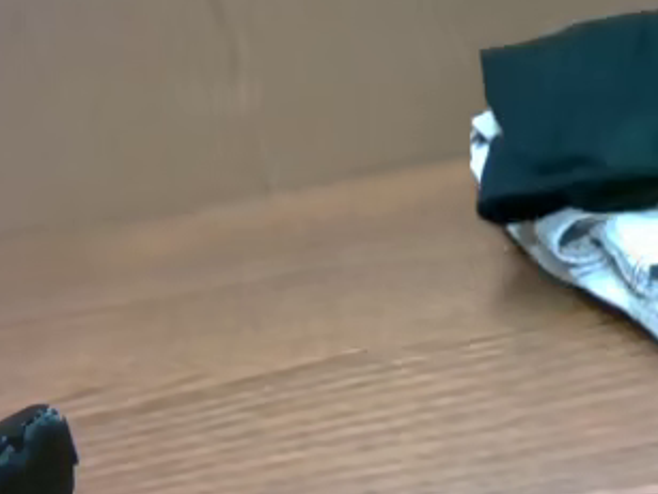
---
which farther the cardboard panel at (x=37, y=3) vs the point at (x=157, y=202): the point at (x=157, y=202)
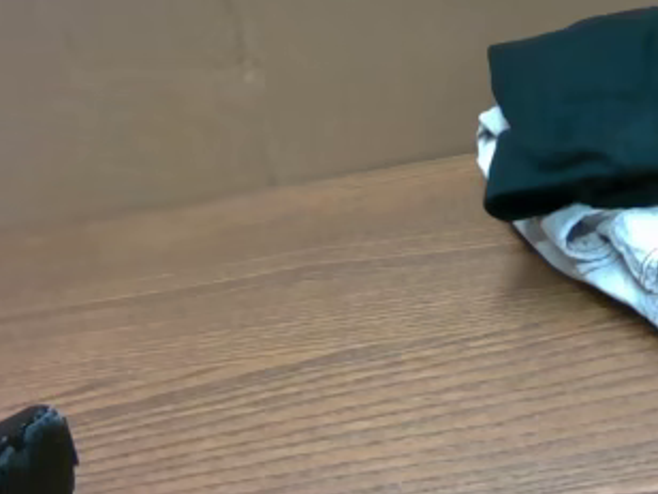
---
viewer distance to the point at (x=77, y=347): 0.489 metres
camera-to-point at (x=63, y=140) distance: 0.640 metres
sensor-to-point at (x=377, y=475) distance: 0.333 metres
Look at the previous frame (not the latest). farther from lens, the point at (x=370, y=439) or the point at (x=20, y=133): the point at (x=20, y=133)
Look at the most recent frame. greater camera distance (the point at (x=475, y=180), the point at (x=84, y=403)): the point at (x=475, y=180)
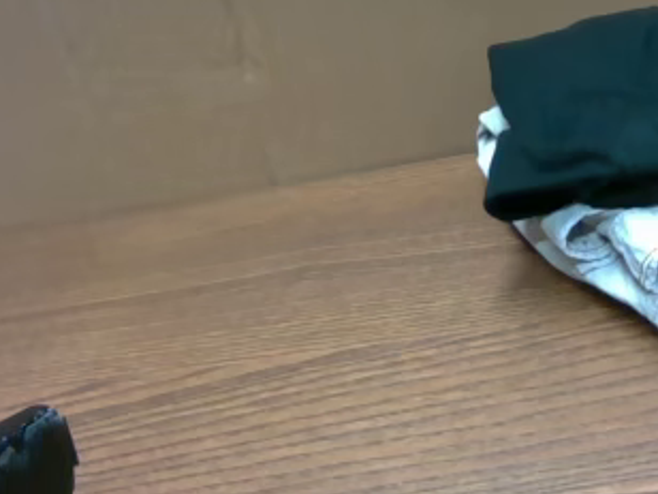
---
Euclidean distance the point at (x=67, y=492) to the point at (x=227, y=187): 0.564 metres
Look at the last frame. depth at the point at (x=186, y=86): 0.601 metres
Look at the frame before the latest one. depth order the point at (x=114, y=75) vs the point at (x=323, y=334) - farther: the point at (x=114, y=75)
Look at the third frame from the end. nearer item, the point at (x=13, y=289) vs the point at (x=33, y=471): the point at (x=33, y=471)
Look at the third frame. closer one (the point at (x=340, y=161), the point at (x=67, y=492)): the point at (x=67, y=492)
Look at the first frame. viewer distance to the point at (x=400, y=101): 0.595 metres
